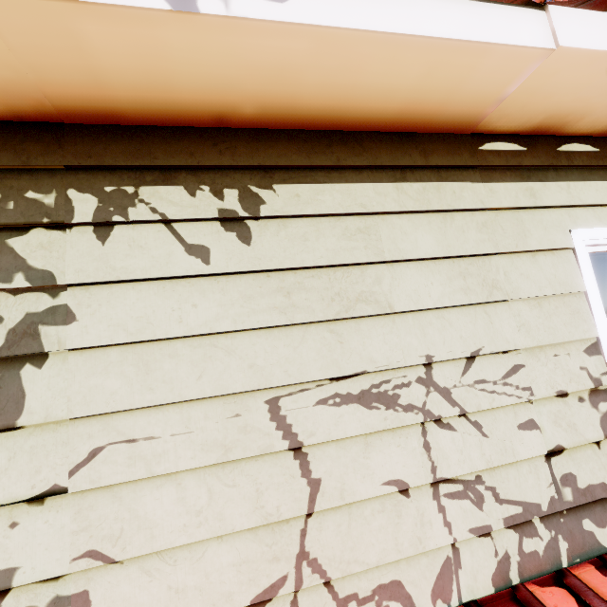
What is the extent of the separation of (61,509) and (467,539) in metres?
1.60

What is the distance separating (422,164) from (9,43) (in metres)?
1.68

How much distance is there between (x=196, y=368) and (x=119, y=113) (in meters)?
1.11

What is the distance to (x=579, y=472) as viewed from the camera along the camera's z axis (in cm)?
147

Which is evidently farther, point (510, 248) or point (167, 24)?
point (510, 248)

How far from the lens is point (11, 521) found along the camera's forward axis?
40.3 inches

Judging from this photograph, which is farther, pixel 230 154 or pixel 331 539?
pixel 230 154

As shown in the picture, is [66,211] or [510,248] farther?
[510,248]

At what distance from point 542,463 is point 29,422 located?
7.08 feet

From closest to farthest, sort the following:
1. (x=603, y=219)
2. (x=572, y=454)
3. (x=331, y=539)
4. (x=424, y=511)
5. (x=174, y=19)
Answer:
(x=174, y=19)
(x=331, y=539)
(x=424, y=511)
(x=572, y=454)
(x=603, y=219)

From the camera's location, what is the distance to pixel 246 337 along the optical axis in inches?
50.3

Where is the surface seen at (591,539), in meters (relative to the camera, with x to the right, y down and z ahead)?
(1.34, 1.10, 1.42)

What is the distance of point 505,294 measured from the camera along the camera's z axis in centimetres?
155

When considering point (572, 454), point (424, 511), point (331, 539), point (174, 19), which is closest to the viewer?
point (174, 19)

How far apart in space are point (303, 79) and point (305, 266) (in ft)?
2.46

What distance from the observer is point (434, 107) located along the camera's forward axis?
4.84ft

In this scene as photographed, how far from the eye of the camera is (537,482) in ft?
4.65

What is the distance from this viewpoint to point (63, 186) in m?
1.24

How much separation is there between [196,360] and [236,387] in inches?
7.6

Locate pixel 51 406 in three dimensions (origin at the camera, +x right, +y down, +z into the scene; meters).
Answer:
(-0.91, 0.37, 1.09)

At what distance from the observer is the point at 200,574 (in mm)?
1098

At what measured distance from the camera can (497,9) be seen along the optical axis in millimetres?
1211

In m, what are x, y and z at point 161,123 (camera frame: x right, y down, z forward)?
(-0.63, -0.80, 1.35)
